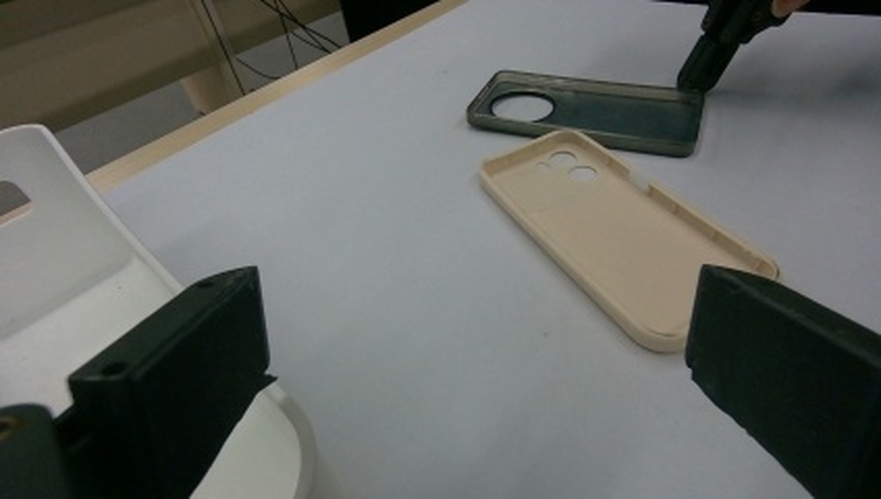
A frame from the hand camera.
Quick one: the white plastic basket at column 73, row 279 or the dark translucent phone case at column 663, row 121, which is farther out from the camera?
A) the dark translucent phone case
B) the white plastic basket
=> A
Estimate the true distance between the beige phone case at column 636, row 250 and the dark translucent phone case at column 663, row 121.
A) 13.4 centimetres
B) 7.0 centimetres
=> A
